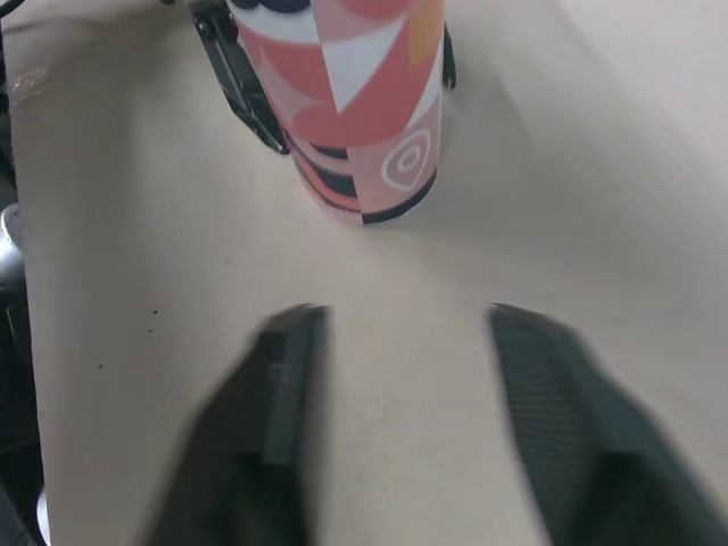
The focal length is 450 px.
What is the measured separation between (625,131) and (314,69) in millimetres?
155

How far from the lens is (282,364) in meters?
0.069

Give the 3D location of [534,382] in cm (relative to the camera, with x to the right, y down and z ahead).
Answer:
(2.9, 1.9, 7.6)

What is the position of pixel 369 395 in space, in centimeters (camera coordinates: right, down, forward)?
(0.1, 4.4, 16.3)

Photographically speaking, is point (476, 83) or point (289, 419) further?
point (476, 83)

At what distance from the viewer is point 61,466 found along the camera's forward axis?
6.47 inches

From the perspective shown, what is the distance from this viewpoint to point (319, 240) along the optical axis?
19.4 centimetres

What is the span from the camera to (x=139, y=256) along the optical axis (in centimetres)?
20.0

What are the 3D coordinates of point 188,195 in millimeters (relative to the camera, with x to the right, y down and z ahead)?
(-85, -38, 212)

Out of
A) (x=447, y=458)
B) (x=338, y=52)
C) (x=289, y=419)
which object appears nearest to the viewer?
(x=289, y=419)

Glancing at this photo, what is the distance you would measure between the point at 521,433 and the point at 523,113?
17.5 centimetres

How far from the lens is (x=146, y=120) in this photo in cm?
23.7

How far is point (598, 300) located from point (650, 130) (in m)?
0.091

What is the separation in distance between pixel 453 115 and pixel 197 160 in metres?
0.128

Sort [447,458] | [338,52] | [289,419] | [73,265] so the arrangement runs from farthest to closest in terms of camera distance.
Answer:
[73,265]
[447,458]
[338,52]
[289,419]

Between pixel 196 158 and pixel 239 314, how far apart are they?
90 mm

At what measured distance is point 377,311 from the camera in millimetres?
177

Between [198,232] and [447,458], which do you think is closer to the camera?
[447,458]

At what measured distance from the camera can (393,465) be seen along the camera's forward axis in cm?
15.1

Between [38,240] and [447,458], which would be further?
[38,240]

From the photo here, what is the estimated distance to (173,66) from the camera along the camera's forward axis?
25.4 centimetres

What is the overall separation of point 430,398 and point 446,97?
0.147 metres

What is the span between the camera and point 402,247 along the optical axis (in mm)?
188
